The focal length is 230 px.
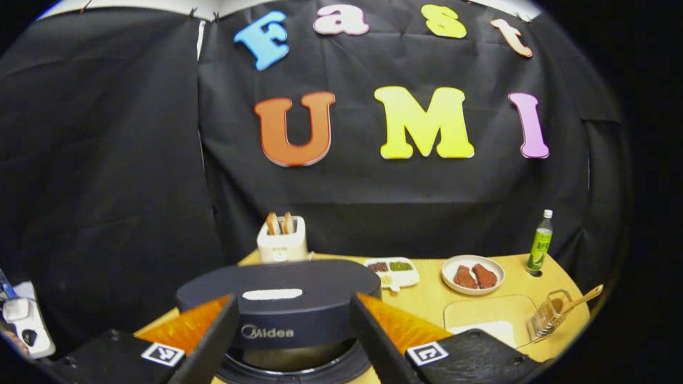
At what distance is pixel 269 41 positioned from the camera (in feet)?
2.473

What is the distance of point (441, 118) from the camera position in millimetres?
739

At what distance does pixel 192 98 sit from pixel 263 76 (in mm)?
329

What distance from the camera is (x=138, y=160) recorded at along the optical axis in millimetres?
581

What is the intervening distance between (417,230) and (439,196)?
161 mm

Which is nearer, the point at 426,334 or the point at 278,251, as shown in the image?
the point at 426,334

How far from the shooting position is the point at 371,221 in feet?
2.675

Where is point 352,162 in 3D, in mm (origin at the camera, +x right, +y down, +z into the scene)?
(41, -119, 803)

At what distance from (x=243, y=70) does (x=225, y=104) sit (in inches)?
7.61

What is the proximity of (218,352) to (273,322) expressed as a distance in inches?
3.48

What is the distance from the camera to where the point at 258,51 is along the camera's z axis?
0.770m

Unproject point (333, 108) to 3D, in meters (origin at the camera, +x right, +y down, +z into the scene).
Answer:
(-0.018, -0.344, 0.782)

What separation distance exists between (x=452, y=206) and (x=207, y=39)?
4.547 feet

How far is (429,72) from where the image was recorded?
71.7 centimetres

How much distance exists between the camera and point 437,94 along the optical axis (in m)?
0.728

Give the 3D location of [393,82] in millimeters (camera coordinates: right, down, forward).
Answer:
(208, -457, 743)

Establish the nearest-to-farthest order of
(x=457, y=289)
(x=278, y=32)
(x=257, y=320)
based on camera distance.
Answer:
(x=257, y=320), (x=457, y=289), (x=278, y=32)

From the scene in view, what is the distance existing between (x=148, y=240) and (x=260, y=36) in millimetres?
1086

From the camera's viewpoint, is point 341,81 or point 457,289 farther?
point 341,81

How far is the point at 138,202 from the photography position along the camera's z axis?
1.919 feet

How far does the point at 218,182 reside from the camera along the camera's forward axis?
35.02 inches

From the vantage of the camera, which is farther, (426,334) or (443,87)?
(443,87)

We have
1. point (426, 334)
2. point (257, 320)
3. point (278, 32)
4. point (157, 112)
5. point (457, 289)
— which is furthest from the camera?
point (278, 32)
